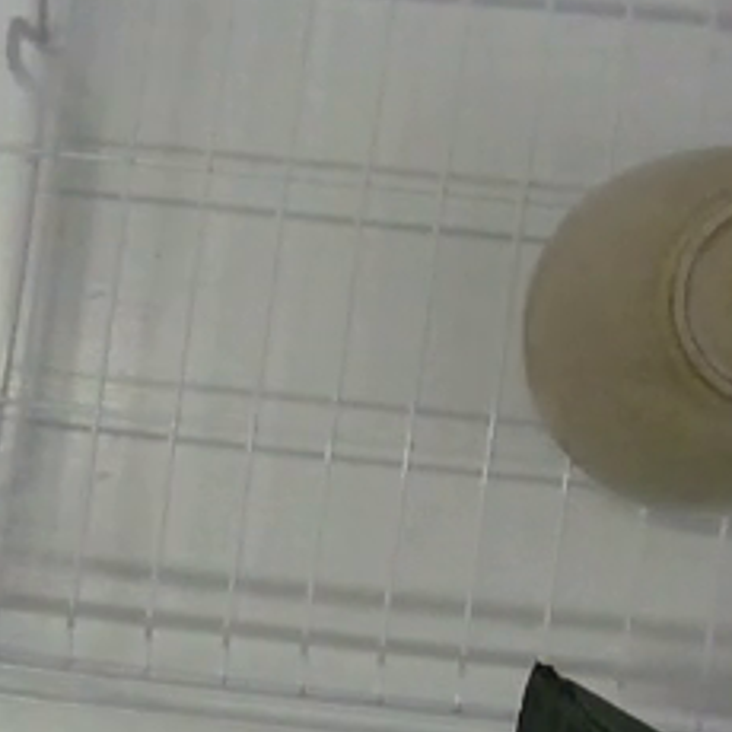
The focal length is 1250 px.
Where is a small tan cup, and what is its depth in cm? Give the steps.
Pixel: (724, 297)
Edge pixels: (720, 151), (720, 501)
Apparent size = 501 - 151 = 350 px
Physical size ≈ 10.3 cm
Distance = focal length × physical size / apparent size = 1250 × 10.3 / 350 = 36.8 cm
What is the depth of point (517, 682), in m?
0.459
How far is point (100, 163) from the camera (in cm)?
46.2
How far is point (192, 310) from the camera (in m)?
0.462
